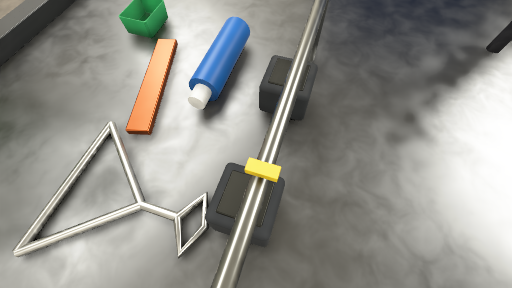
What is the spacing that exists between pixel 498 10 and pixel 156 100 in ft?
3.19

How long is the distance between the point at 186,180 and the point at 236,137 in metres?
0.13

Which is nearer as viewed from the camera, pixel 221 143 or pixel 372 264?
pixel 372 264

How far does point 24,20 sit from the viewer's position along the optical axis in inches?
25.00

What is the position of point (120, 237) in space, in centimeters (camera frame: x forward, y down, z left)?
(41.6, 15.7, 22.8)

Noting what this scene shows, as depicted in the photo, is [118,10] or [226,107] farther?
[118,10]

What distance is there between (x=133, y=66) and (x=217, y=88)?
0.25 m

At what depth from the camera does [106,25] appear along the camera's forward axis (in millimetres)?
689

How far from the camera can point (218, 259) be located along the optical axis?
39.8 cm

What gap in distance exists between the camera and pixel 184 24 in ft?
2.26

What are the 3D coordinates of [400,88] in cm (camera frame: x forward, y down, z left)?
(57.0, -12.8, -33.3)

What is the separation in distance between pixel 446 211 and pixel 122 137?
0.63 m

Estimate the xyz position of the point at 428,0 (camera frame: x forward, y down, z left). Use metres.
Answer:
(0.735, -0.427, -0.513)

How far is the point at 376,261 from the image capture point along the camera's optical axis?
39.5 centimetres

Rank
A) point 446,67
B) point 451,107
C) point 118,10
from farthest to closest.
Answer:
1. point 118,10
2. point 446,67
3. point 451,107

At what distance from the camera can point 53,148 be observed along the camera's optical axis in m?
0.50

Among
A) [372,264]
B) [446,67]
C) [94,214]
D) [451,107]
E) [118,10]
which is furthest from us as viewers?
[118,10]

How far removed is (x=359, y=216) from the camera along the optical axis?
430 millimetres

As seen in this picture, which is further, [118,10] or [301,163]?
[118,10]

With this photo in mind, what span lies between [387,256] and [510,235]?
21.5 cm

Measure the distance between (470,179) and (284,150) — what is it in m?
0.35

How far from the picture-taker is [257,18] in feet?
2.29

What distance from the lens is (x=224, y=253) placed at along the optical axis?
0.25 meters
